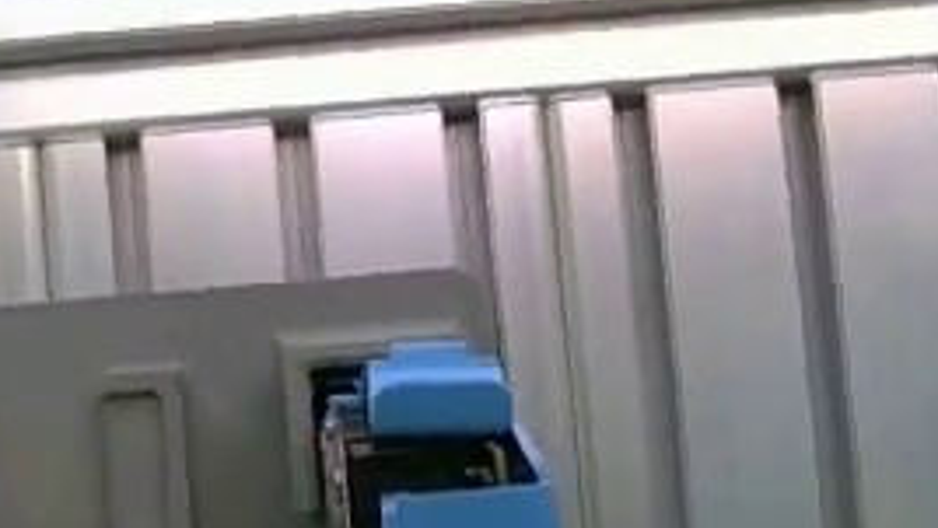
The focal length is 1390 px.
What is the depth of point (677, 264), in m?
0.322
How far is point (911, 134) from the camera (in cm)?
32.5
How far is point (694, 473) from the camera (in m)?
0.318
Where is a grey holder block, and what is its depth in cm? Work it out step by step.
Pixel: (138, 410)
Opposite edges: (107, 507), (190, 501)
Apparent size = sqrt((190 - 107)^2 + (507 - 501)^2) = 83 px
True size ≈ 1.9 cm
Distance = focal length * true size / apparent size = 1390 * 1.9 / 83 = 31.8 cm
